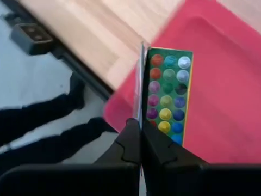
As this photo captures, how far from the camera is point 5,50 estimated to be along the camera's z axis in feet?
4.668

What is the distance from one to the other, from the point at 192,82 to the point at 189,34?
65mm

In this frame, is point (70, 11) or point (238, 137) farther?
point (70, 11)

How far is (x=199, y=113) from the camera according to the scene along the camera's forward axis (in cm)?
26.6

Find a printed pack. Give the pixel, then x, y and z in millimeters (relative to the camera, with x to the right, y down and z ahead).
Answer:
(169, 89), at (23, -5, 109)

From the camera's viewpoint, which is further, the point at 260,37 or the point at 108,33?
the point at 108,33

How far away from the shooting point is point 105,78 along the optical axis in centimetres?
29.7

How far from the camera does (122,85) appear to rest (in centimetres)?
22.4

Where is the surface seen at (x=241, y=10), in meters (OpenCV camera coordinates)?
(0.135, -0.106, 0.217)

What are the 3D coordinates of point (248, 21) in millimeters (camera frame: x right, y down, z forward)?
(144, -93, 218)

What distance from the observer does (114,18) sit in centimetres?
26.3

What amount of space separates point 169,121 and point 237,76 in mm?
180

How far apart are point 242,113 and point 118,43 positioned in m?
0.205

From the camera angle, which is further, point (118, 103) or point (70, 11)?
point (70, 11)

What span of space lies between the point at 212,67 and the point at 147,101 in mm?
173

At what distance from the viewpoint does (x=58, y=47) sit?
0.975ft

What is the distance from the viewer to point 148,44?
259mm

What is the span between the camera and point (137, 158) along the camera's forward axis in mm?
62
